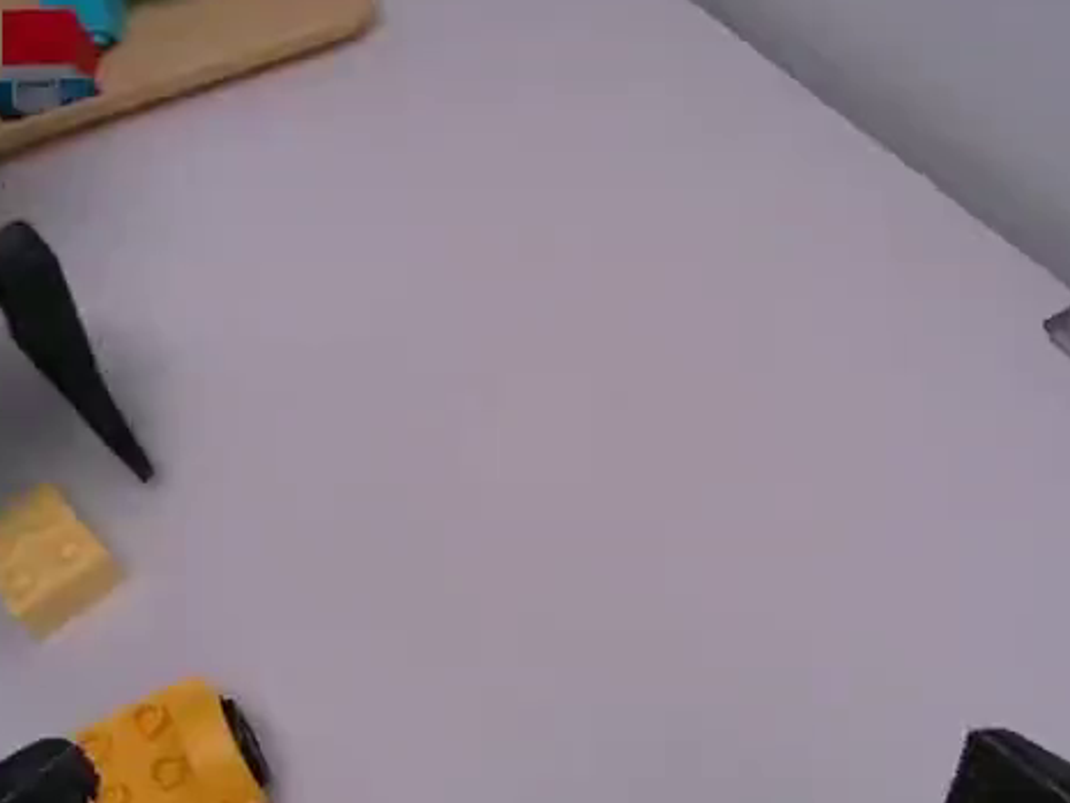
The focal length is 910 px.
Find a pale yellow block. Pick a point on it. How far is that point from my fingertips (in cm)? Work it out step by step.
Where the fingertips would meet: at (527, 788), depth: about 9.5 cm
Pale yellow block: at (44, 562), depth: about 28.0 cm
Forward = object depth - fingertip depth = 28.0 - 9.5 = 18.5 cm
Right of the fingertips: about -14.9 cm
Down from the fingertips: about -0.2 cm
Total distance = sqrt(forward^2 + right^2 + down^2) = sqrt(18.5^2 + (-14.9)^2 + (-0.2)^2) = 23.8 cm
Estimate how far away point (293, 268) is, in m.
0.376
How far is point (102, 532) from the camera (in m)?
0.305
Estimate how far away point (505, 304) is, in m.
0.367
